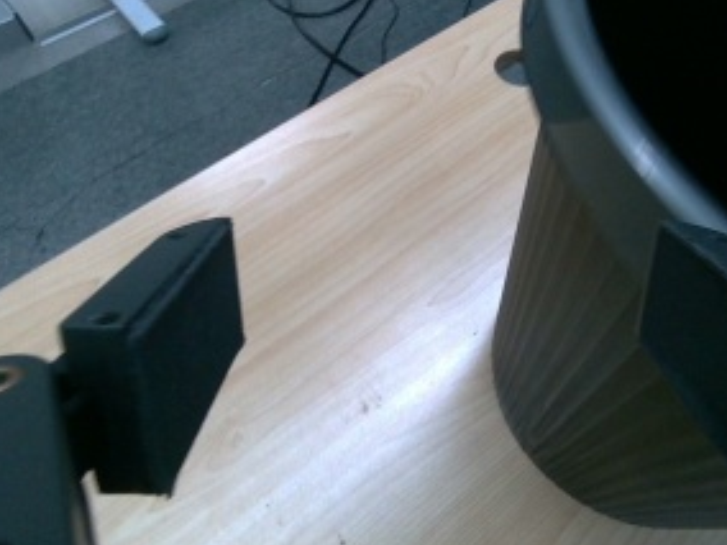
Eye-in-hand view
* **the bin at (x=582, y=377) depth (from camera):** 8.1 in
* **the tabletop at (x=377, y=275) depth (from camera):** 16.1 in
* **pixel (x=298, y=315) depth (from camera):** 15.7 in
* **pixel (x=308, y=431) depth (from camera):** 14.1 in
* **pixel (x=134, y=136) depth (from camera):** 52.4 in
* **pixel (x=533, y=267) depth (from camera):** 8.7 in
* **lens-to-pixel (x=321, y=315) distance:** 15.6 in
